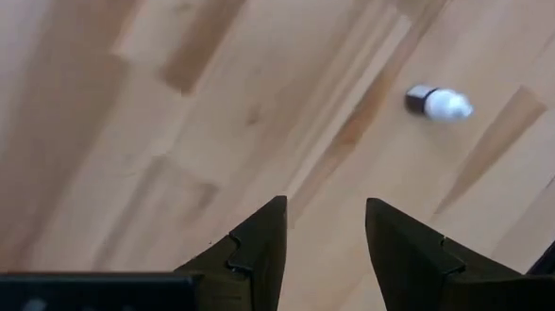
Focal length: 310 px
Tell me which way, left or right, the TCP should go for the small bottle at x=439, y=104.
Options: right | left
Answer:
right
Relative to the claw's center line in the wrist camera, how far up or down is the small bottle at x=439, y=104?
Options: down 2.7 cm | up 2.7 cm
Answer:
up 2.7 cm
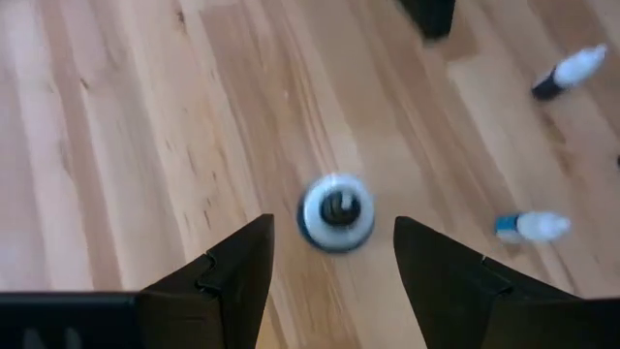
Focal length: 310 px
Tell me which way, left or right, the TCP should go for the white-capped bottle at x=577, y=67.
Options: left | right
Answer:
right
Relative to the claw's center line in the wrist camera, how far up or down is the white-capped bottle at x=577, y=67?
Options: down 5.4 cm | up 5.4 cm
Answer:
up 5.4 cm
